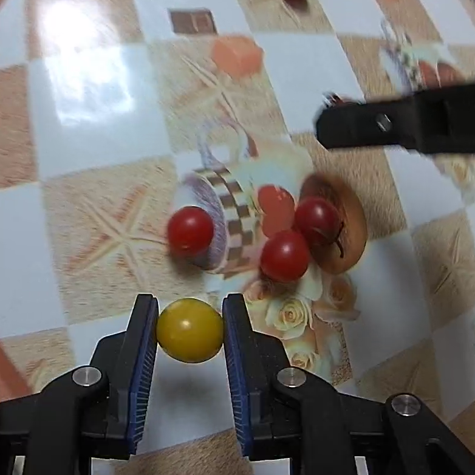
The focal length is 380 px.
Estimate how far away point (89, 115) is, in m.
0.171
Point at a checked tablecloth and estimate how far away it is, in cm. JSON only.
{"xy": [90, 98], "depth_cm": 17.3}
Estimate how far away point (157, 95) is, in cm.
18.0
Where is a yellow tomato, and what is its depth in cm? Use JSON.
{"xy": [191, 332], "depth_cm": 10.3}
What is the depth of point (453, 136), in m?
0.074
